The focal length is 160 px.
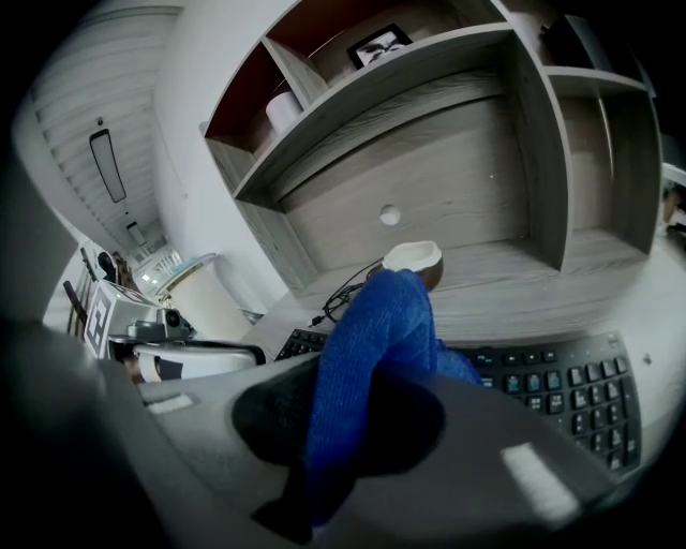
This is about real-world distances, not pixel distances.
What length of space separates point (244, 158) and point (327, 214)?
321 millimetres

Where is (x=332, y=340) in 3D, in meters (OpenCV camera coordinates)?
(-0.005, 0.032, 0.076)

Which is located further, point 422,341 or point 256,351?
point 256,351

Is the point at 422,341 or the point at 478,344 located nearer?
the point at 422,341

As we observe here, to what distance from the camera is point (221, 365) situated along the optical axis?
94 mm

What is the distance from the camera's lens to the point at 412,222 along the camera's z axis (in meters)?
0.35

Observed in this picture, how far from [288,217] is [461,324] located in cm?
52.5

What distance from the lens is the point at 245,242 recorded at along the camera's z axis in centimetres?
83.3

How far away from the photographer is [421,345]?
0.302 feet

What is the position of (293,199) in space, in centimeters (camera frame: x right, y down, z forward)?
(-15.3, -22.5, 44.9)

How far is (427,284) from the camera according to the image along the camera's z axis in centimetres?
23.2

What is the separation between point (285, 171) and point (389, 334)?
0.47 metres

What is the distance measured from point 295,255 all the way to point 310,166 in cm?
27.2

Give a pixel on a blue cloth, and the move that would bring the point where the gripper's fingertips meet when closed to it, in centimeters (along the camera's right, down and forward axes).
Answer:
(381, 328), offset (2.5, -2.6, -3.0)

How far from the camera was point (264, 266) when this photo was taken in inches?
34.67

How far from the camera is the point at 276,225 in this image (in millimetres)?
463

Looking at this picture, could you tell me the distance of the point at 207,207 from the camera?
0.83m

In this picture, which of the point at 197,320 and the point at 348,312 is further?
the point at 197,320
